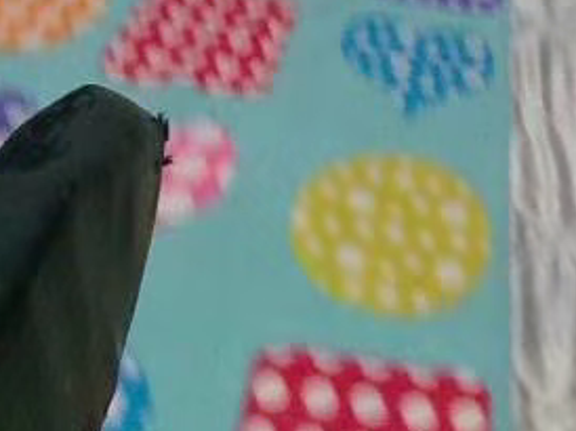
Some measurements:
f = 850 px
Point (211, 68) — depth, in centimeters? About 65.9 cm.
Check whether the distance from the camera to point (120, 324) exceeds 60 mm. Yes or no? Yes.
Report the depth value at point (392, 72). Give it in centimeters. About 66.8 cm.
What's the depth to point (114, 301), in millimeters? About 90 mm.
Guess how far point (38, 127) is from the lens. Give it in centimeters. About 8.5 cm.
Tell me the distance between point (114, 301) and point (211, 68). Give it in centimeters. About 58.3 cm.
